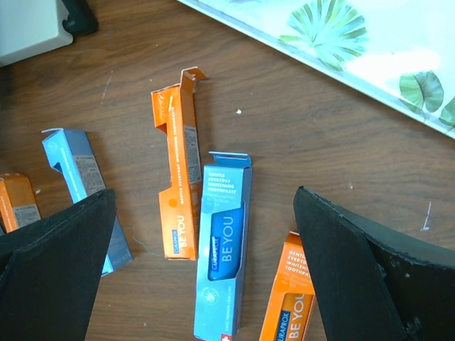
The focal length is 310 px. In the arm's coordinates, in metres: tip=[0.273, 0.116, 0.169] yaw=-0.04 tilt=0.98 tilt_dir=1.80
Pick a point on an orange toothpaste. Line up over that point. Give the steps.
Orange toothpaste: pixel (12, 199)
Spot straight below the gripper: (265, 184)
Gap right in the image ≈ -0.290 m
Gap up in the image ≈ -0.022 m
Image right, in the arm's axes = (cos(yaw), sin(yaw)) = (cos(-0.04), sin(-0.04)) = (0.999, -0.040)
Image up, in the arm's axes = (-sin(yaw), cos(yaw)) = (0.040, 0.999)
Move = gap right × image right + gap up × image up = -0.290 × (0.999, -0.040) + (-0.022) × (0.040, 0.999) = (-0.291, -0.010) m
Goal = tip + move = (0.273, 0.116) + (-0.291, -0.010) = (-0.018, 0.106) m
Distance to move = √((-0.291)² + (-0.010)²) = 0.291 m
Lined up before the move (within 0.02 m)? 0.291 ≥ 0.02, so no
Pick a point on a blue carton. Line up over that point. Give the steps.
Blue carton: pixel (227, 178)
Spot straight below the gripper: (265, 184)
Gap right in the image ≈ -0.026 m
Gap up in the image ≈ 0.006 m
Image right, in the arm's axes = (cos(yaw), sin(yaw)) = (cos(-0.04), sin(-0.04)) = (0.999, -0.040)
Image up, in the arm's axes = (-sin(yaw), cos(yaw)) = (0.040, 0.999)
Move = gap right × image right + gap up × image up = -0.026 × (0.999, -0.040) + 0.006 × (0.040, 0.999) = (-0.026, 0.007) m
Goal = tip + move = (0.273, 0.116) + (-0.026, 0.007) = (0.247, 0.123) m
Distance to move = √((-0.026)² + 0.007²) = 0.027 m
Lined up before the move (within 0.02 m)? 0.027 ≥ 0.02, so no
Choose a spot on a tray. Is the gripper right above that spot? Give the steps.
Tray: pixel (369, 23)
Spot straight below the gripper: (265, 184)
Gap right in the image ≈ 0.090 m
Gap up in the image ≈ 0.135 m
Image right, in the arm's axes = (cos(yaw), sin(yaw)) = (cos(-0.04), sin(-0.04)) = (0.999, -0.040)
Image up, in the arm's axes = (-sin(yaw), cos(yaw)) = (0.040, 0.999)
Move = gap right × image right + gap up × image up = 0.090 × (0.999, -0.040) + 0.135 × (0.040, 0.999) = (0.095, 0.131) m
Goal = tip + move = (0.273, 0.116) + (0.095, 0.131) = (0.368, 0.247) m
Distance to move = √(0.095² + 0.131²) = 0.162 m
Lined up (within 0.02 m)? 0.162 ≥ 0.02, so no
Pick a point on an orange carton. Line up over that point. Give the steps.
Orange carton: pixel (173, 101)
Spot straight below the gripper: (265, 184)
Gap right in the image ≈ -0.075 m
Gap up in the image ≈ 0.076 m
Image right, in the arm's axes = (cos(yaw), sin(yaw)) = (cos(-0.04), sin(-0.04)) = (0.999, -0.040)
Image up, in the arm's axes = (-sin(yaw), cos(yaw)) = (0.040, 0.999)
Move = gap right × image right + gap up × image up = -0.075 × (0.999, -0.040) + 0.076 × (0.040, 0.999) = (-0.072, 0.079) m
Goal = tip + move = (0.273, 0.116) + (-0.072, 0.079) = (0.201, 0.195) m
Distance to move = √((-0.072)² + 0.079²) = 0.107 m
Lined up before the move (within 0.02 m)? 0.107 ≥ 0.02, so no
